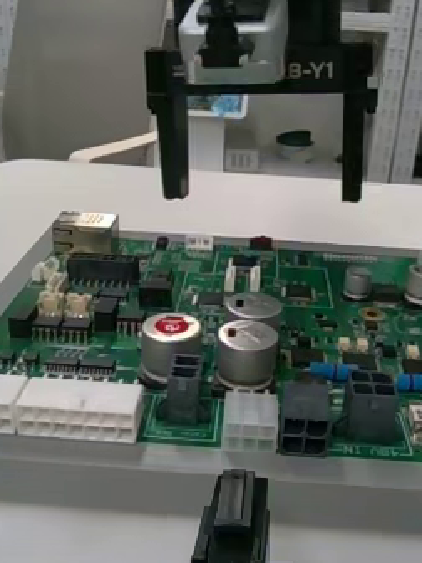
Prompt: Along the viewing direction, how far away is point 335,166 in millimeters?
Response: 2883 mm or so.

Prompt: What distance is the board @ 350,317 from the camera at in millimeters?
Response: 249 mm or so.

Prompt: What's the z-distance of point 397,423 from the camera in millimeters?
Response: It's about 190 mm away.

Prompt: How far back is point 12,190 relative to point 62,285, as seen by the camera in millimeters?
Response: The gap is 566 mm.

Prompt: Along the viewing direction, how far away is point 36,387 in millimeters?
Response: Point 36,387 sits about 184 mm away.

Prompt: Point 47,34 is how far from the camera in millimeters?
Response: Roughly 1416 mm.

